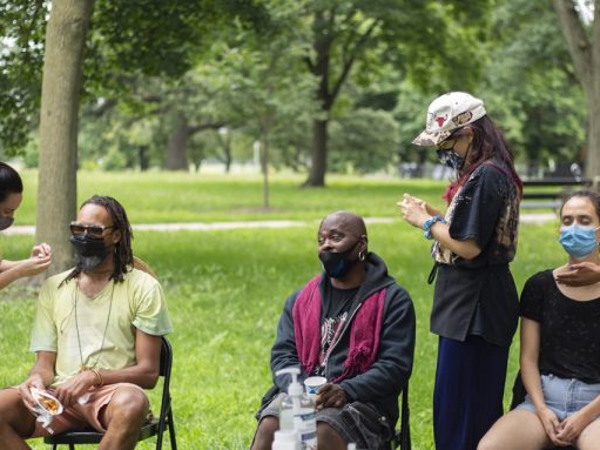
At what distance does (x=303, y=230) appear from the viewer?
1854 cm

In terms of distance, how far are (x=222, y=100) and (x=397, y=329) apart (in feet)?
61.7

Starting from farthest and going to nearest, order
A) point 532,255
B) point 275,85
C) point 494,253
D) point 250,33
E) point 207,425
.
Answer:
1. point 275,85
2. point 250,33
3. point 532,255
4. point 207,425
5. point 494,253

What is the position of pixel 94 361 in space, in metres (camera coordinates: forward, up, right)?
(5.05, -0.58, -0.87)

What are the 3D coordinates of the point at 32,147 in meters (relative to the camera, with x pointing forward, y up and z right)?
(26.97, 1.74, -6.02)

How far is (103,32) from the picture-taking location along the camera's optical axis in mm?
13531

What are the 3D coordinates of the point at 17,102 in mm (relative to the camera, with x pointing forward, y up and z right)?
(13205, 1342, -3113)

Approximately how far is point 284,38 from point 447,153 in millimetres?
20266

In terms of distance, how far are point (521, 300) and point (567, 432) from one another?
22.7 inches

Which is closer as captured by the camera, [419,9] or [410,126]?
[419,9]

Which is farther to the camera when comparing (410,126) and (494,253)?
(410,126)

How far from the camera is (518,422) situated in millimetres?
4471

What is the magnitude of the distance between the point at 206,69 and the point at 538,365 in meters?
22.3

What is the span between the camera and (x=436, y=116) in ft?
15.0

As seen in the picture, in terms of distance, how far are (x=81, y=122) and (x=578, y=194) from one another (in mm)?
36452

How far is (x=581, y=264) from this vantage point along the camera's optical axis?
4347 millimetres

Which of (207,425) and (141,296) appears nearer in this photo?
(141,296)

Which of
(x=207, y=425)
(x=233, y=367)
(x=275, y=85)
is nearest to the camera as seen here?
(x=207, y=425)

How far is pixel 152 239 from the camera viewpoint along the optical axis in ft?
55.0

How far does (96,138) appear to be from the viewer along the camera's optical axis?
45377 mm

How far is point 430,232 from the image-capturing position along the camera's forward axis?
15.0 ft

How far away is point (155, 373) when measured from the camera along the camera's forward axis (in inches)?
199

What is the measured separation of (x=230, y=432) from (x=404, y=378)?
2058mm
